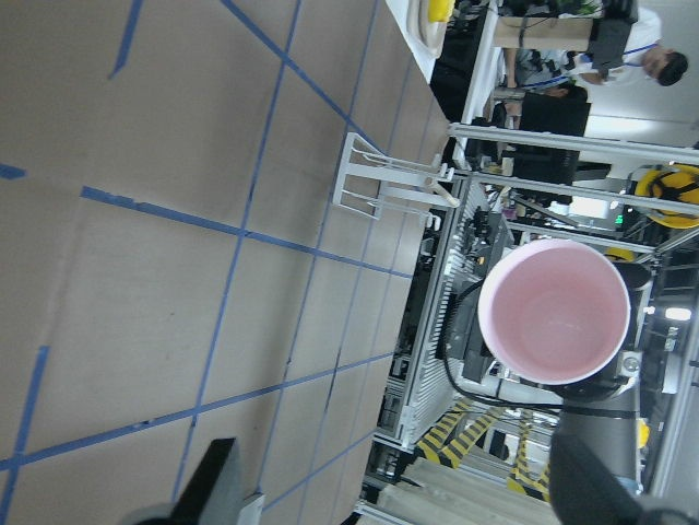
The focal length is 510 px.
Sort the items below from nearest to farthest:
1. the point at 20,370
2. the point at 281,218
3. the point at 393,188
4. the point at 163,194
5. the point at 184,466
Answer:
the point at 20,370 → the point at 163,194 → the point at 184,466 → the point at 281,218 → the point at 393,188

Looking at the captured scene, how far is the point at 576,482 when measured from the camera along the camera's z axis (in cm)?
12.8

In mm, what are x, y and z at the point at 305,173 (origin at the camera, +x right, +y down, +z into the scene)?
(-74, -143, 792)

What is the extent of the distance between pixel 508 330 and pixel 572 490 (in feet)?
0.93

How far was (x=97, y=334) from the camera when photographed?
484 millimetres

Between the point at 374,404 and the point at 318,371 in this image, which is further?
the point at 374,404

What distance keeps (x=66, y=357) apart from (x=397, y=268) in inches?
39.26

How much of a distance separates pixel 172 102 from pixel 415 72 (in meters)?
0.77

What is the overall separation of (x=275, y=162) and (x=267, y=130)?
0.167 ft

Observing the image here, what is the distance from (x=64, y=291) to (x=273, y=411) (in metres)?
0.50

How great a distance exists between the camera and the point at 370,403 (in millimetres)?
1425

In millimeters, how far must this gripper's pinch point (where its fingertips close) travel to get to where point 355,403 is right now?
1170

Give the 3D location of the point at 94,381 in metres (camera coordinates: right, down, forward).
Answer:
(-0.252, 0.114, 0.494)

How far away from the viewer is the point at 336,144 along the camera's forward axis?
873mm

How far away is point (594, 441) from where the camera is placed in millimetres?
468

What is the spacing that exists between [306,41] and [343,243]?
0.40 metres

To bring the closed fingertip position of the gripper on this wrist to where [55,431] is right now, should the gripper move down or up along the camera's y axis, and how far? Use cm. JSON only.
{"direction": "down", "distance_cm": 9.5}

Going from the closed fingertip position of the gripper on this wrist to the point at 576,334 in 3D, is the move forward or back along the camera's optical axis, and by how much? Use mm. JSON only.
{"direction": "forward", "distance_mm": 244}

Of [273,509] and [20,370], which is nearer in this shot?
[20,370]

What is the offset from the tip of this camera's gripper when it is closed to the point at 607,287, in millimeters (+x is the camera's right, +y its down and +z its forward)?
(193, -39, 248)

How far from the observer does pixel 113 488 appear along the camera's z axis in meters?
0.55

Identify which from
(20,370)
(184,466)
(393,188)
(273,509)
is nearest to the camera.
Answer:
(20,370)

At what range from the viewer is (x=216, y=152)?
0.59 metres

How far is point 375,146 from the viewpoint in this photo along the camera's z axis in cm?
103.1

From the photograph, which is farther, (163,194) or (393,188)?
(393,188)

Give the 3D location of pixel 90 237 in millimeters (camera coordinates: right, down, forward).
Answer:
(-235, -24, 453)

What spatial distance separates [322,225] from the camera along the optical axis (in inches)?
35.15
